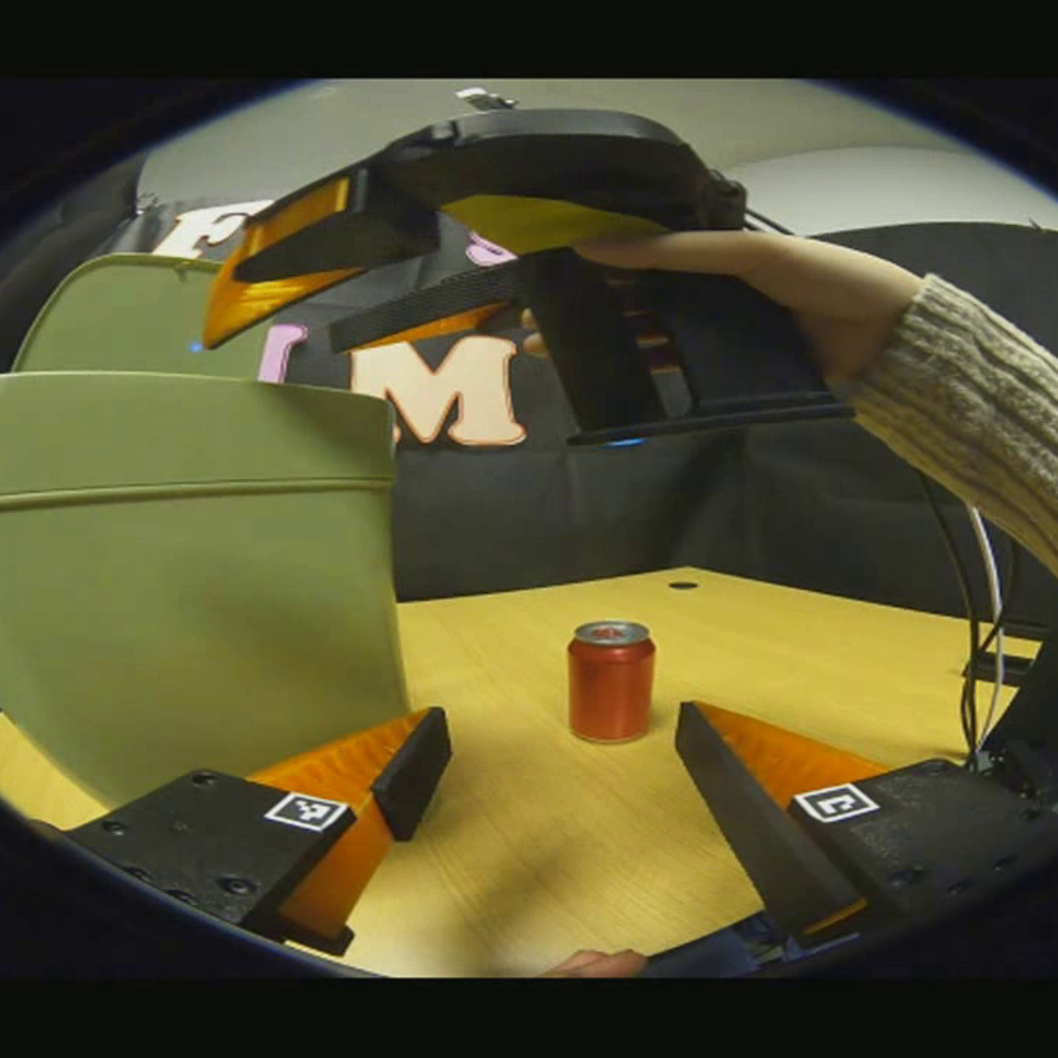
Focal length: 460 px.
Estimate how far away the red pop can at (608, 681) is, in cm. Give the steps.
Physical size ≈ 5.8 cm
Endpoints: (569, 681), (653, 681)
Size in pixels = 653 − 569 = 84 px
Distance = focal length × physical size ÷ size in pixels = 460 × 5.8 ÷ 84 = 31.8 cm
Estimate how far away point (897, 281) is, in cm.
8.9
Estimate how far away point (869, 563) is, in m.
0.825
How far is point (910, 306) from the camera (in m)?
0.092
